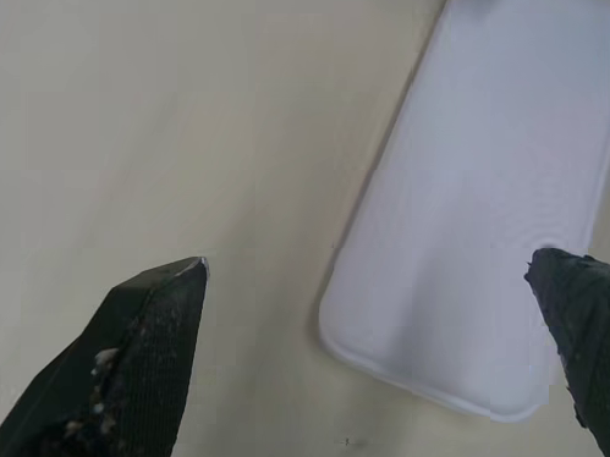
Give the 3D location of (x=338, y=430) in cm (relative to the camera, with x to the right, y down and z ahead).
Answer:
(1.3, 7.7, 18.1)

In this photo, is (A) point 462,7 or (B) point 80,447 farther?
(A) point 462,7

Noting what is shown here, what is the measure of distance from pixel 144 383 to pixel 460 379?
139 millimetres

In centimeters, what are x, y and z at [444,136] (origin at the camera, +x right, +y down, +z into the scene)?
(6.0, -4.0, 20.5)

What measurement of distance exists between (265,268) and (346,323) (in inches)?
1.62

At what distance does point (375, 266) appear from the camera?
0.192 metres

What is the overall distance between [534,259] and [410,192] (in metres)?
0.101

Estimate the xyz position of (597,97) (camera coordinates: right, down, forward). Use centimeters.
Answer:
(13.1, -5.9, 20.8)

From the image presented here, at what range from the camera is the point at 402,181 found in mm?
200

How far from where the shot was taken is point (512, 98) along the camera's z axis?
0.210 m

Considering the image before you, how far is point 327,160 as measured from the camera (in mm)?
217

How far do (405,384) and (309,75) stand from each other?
0.482 ft

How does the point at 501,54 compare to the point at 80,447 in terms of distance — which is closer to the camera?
the point at 80,447

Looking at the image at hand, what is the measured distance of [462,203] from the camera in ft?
0.641

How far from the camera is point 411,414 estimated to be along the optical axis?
0.181 metres

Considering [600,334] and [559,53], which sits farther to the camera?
[559,53]

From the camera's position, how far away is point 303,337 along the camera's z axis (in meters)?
0.193

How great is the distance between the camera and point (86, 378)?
2.45 inches

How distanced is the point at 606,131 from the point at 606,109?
0.011m

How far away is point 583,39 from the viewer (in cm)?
21.8

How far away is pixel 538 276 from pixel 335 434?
0.371 feet

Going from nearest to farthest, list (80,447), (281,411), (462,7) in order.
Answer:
(80,447), (281,411), (462,7)

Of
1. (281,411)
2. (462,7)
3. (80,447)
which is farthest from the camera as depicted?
(462,7)
